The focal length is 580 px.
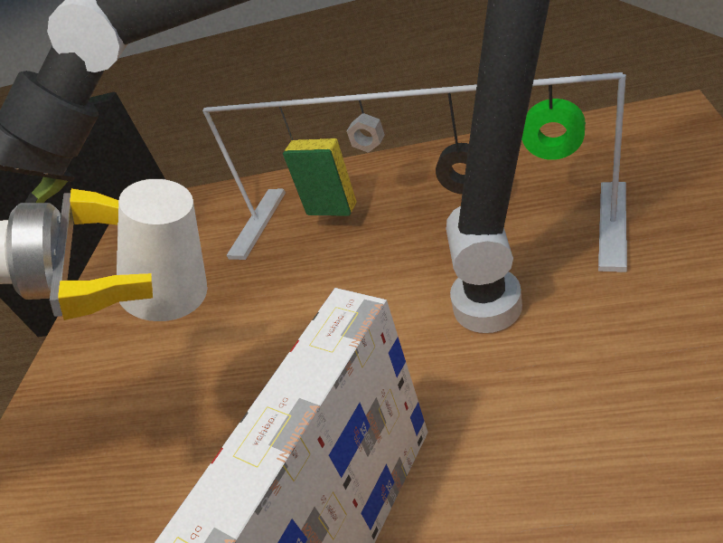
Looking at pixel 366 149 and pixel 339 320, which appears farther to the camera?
pixel 366 149

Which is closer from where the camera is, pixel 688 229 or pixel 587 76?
pixel 587 76

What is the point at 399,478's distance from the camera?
54.2 cm

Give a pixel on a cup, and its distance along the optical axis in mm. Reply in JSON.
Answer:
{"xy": [161, 248], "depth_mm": 416}

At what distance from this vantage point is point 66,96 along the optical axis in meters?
0.532

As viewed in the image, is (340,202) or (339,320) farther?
(340,202)

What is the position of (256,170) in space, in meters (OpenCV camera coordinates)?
(-0.523, -0.500, 2.875)

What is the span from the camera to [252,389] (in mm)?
680

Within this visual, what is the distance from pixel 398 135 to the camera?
2.788 m

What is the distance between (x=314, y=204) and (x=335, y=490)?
0.454 meters

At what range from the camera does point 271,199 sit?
3.083 feet

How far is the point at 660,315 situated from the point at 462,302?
8.19 inches

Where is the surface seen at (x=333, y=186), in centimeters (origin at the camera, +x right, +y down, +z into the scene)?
(-3.7, -11.3, 77.2)

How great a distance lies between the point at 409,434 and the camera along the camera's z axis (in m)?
0.543

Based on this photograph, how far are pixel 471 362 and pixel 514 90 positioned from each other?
294mm

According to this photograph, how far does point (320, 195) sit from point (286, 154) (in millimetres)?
72

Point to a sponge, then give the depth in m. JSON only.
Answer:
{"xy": [320, 176], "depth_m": 0.767}

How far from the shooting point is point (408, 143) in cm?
271.2

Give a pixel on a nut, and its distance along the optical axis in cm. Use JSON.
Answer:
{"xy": [361, 139], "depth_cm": 73.0}

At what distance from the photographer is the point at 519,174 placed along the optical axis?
33.45 inches
